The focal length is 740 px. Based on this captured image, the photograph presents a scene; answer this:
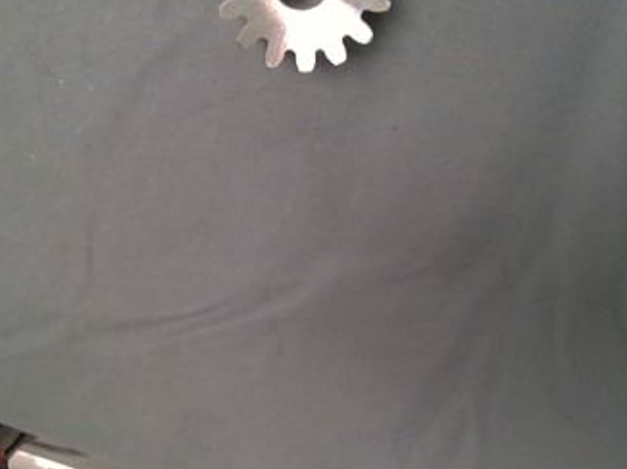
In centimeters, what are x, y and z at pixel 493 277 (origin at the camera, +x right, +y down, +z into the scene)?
(6.5, 1.6, 26.7)

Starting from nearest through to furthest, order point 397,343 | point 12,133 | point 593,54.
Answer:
point 593,54
point 12,133
point 397,343

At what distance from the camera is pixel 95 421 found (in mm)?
310

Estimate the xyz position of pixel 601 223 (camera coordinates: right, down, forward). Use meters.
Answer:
(0.099, -0.003, 0.255)

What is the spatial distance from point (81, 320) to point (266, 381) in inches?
3.04

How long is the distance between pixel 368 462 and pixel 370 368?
0.05 metres

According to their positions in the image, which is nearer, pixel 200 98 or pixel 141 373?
pixel 200 98

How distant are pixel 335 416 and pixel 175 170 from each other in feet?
0.39

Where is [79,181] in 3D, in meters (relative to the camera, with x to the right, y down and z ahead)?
(-0.084, -0.019, 0.266)

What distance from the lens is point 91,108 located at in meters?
0.25

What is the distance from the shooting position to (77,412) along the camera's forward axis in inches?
12.17

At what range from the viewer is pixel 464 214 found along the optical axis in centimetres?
25.9

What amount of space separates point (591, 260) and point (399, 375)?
8.4cm

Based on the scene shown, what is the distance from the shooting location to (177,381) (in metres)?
0.30

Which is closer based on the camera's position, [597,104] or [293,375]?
[597,104]

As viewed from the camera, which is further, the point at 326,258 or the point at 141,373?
the point at 141,373

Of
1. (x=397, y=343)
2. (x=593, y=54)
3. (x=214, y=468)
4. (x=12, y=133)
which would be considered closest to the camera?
(x=593, y=54)

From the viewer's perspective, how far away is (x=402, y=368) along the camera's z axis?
286 mm

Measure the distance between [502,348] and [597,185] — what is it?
0.07 meters

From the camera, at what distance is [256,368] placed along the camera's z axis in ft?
0.96

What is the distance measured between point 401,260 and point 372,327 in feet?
0.10

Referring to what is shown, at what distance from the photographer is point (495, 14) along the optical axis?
0.758 feet

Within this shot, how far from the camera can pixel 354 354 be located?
286mm
